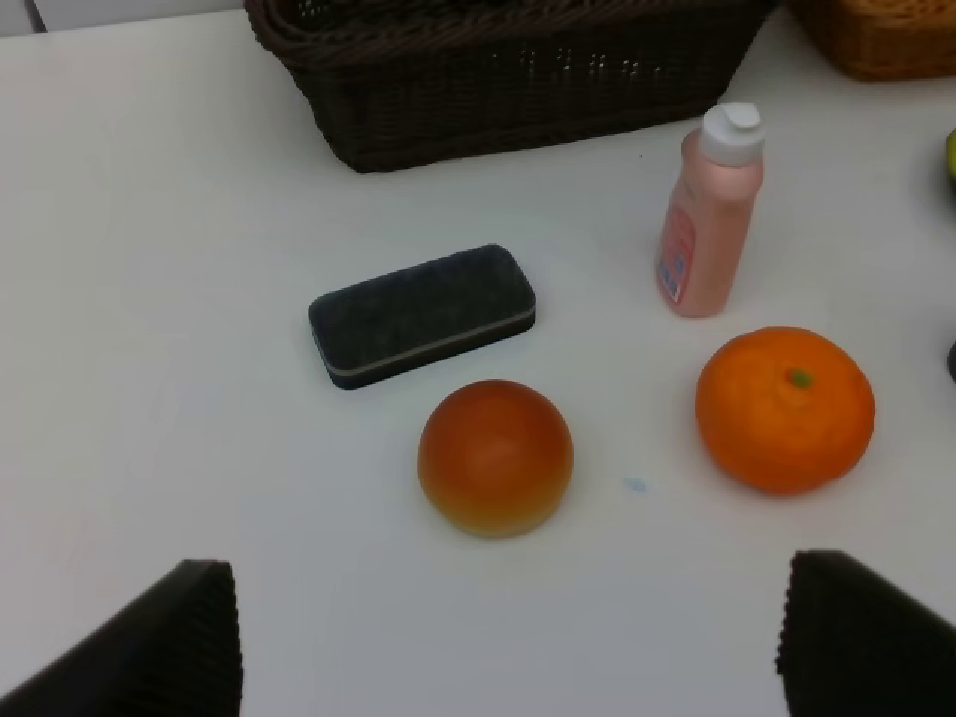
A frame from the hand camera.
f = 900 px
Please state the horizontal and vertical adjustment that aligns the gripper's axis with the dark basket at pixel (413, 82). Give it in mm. 37mm left; 28mm up.
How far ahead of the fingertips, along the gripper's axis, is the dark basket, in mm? 365mm.
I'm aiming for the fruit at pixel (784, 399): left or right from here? Right.
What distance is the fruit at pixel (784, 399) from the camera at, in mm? 352mm.
